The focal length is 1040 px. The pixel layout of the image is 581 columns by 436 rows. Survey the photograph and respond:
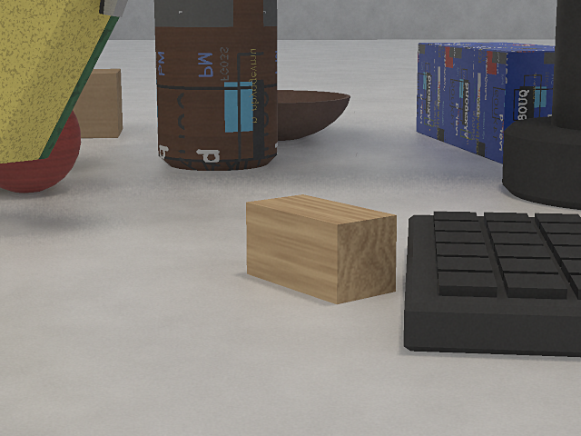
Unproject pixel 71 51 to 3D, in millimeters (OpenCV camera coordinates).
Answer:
(-90, -68, 428)

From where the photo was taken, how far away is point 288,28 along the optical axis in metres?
3.425

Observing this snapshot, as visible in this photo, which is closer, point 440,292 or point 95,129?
point 440,292

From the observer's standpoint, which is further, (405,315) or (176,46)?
(176,46)

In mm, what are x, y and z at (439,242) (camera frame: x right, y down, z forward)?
(50, 8, 347)

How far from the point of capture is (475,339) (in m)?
0.283

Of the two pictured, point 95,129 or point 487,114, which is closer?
point 487,114

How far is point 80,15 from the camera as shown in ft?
1.371

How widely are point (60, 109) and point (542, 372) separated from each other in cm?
25.8

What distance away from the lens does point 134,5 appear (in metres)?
3.438

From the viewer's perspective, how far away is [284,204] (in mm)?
363

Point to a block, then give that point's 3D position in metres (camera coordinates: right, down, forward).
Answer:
(321, 247), at (0.010, 0.010, 0.337)

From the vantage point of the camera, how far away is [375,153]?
27.02 inches

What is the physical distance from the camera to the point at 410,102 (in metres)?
1.075

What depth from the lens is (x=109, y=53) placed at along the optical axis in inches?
93.37

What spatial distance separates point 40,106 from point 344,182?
0.640ft

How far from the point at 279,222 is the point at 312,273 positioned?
2.3 cm

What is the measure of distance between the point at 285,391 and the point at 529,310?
7.2 centimetres
